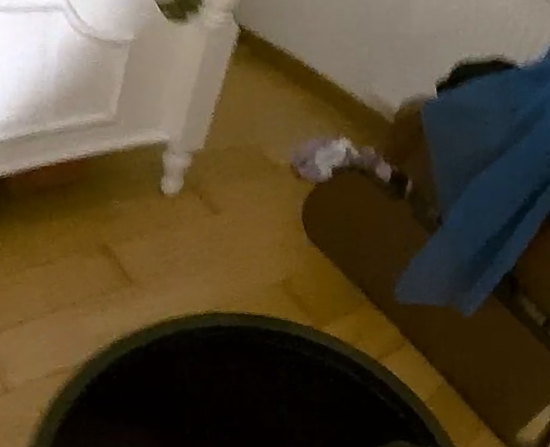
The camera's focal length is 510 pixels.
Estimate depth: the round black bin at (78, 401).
10.2 inches

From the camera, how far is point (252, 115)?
67.7 inches

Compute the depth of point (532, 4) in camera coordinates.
51.0 inches

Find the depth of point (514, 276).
32.4 inches

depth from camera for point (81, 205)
42.8 inches

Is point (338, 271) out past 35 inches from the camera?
yes

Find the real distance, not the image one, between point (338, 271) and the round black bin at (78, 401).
37.5 inches

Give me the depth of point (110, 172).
47.8 inches

